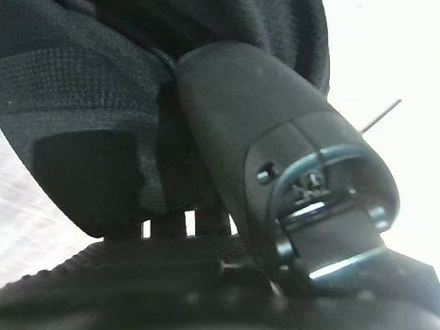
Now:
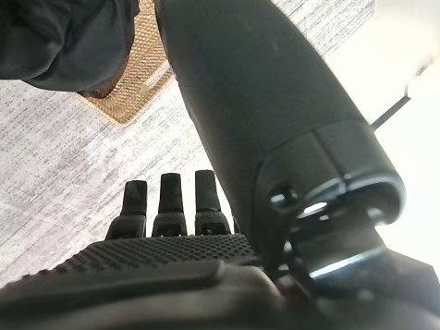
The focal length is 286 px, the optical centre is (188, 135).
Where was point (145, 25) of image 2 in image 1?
hidden
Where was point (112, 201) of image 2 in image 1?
hidden
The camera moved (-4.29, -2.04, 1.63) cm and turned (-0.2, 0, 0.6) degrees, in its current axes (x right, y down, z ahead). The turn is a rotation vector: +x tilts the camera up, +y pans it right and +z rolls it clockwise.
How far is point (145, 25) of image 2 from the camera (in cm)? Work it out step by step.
Match in image 1: hidden, so can't triangulate
Depth by eye ≈ 61.2 cm
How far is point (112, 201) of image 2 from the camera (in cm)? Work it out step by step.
Match in image 1: hidden, so can't triangulate
Depth by eye ≈ 124.4 cm
